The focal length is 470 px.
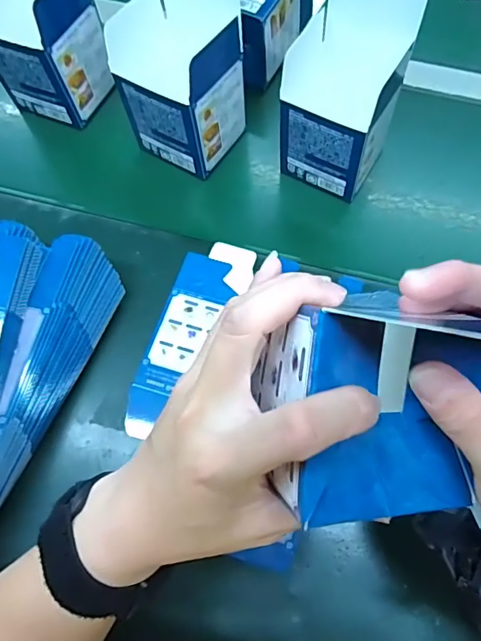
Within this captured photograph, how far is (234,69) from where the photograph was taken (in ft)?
1.38

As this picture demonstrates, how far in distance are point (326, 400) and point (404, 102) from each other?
0.49 m

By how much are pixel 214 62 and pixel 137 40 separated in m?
0.08

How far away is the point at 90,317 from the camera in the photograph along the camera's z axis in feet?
1.30

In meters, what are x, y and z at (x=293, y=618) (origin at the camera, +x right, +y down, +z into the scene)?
(0.038, 0.207, 0.325)

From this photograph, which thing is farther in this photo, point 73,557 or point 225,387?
point 73,557

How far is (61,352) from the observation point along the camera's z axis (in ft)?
1.25

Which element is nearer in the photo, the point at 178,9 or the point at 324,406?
the point at 324,406

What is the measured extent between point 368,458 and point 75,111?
1.497ft

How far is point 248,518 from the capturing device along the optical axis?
0.623 feet

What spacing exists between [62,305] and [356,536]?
286 mm

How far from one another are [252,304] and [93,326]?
259 millimetres

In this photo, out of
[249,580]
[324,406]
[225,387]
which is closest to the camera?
[324,406]

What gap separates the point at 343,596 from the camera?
332 mm

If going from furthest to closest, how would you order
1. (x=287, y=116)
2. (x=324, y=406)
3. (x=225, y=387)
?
(x=287, y=116) > (x=225, y=387) > (x=324, y=406)

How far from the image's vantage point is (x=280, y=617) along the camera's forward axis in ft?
1.07

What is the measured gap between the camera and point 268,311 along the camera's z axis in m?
0.17

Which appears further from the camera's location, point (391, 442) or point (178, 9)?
point (178, 9)

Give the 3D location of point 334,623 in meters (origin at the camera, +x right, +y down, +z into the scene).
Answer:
(0.067, 0.214, 0.326)

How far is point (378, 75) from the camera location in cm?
38.7

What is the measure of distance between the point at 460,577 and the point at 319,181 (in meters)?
0.35

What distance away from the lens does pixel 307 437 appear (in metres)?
0.15

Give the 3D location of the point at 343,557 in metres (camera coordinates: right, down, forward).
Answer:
(0.078, 0.176, 0.342)
